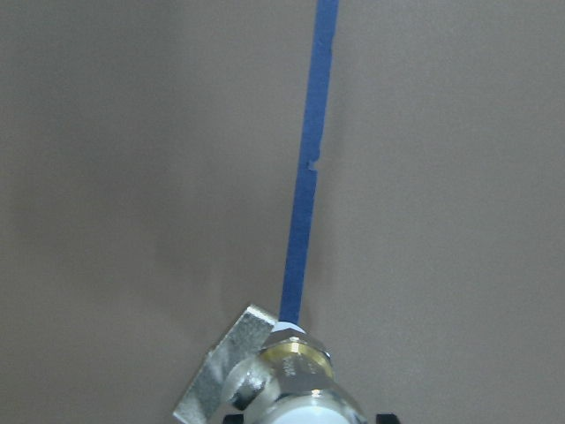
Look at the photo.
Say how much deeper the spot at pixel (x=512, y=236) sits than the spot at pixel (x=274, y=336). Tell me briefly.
Depth difference is 33 mm.
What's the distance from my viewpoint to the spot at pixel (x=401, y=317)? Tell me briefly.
206 mm or so.
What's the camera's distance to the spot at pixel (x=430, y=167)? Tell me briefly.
Around 198 mm.
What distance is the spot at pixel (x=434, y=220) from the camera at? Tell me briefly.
201 mm or so.
